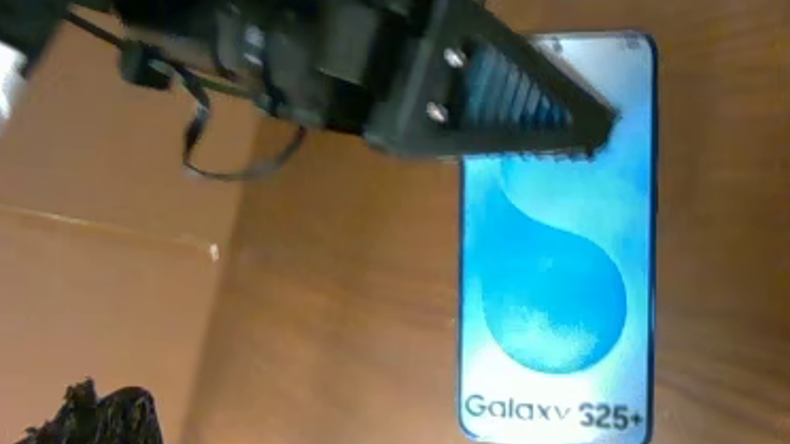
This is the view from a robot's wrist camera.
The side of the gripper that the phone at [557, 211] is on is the right.
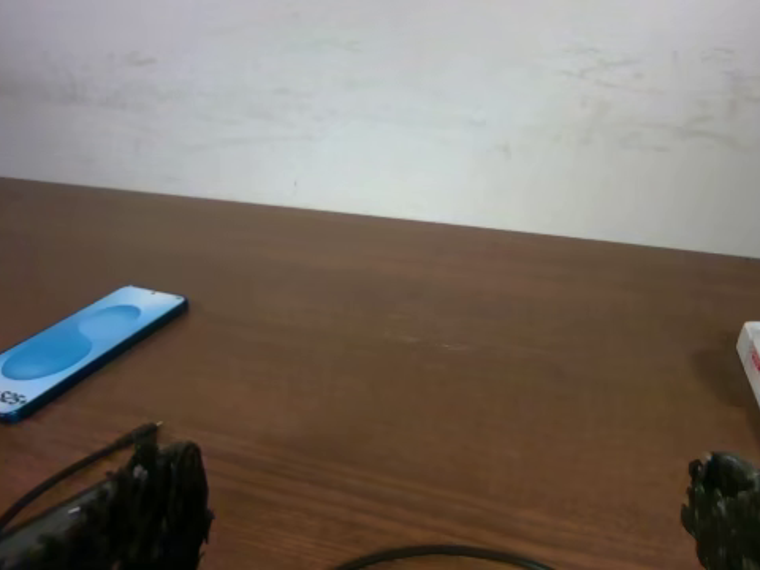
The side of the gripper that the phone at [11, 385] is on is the left.
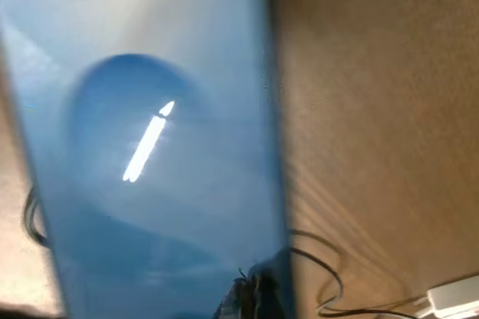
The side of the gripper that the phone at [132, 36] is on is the left.
